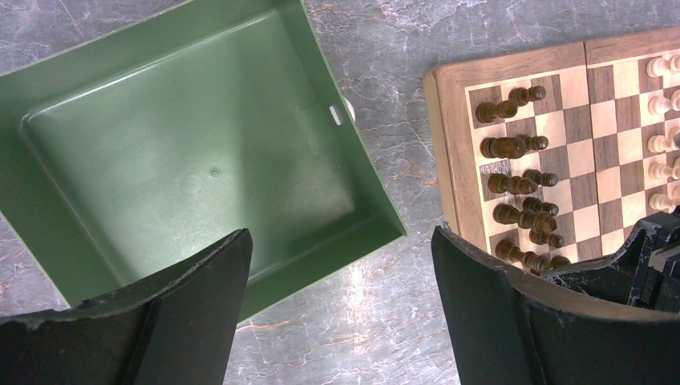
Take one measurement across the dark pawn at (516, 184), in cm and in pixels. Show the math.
True size: about 3.8 cm
Edge pixels: (487, 182), (537, 186)
Apparent size = sqrt((537 - 487)^2 + (186 - 182)^2) = 50 px
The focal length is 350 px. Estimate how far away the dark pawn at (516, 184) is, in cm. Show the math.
Depth = focal length * true size / apparent size = 350 * 3.8 / 50 = 26.6 cm
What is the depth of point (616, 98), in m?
0.31
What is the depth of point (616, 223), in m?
0.33
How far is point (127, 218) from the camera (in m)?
0.25
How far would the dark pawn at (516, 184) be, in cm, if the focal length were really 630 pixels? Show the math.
Depth = focal length * true size / apparent size = 630 * 3.8 / 50 = 47.9 cm
